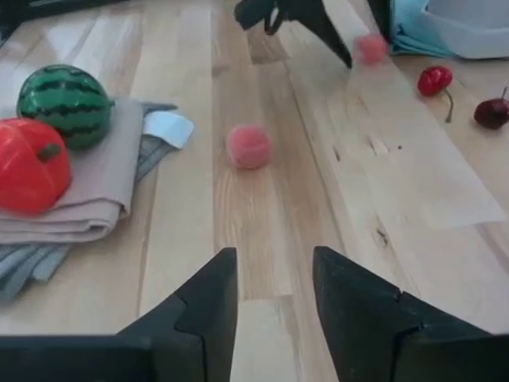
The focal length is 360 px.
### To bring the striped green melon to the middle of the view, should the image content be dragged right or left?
right

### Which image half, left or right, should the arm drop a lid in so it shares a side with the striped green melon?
left

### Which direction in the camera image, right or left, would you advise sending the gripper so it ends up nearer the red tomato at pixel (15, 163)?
left

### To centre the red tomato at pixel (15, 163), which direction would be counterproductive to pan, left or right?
right

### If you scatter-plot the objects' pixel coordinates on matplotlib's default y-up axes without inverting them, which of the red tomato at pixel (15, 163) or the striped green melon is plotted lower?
the striped green melon

